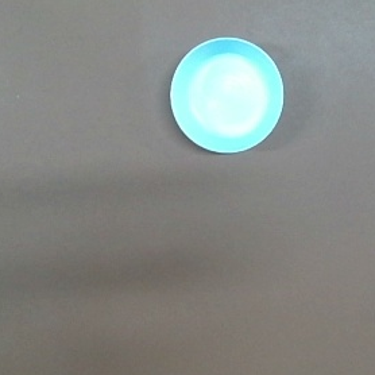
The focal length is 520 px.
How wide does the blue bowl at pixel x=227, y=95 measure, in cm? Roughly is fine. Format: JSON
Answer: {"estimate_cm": 12}
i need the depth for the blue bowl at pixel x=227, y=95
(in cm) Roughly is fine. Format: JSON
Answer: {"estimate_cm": 59}
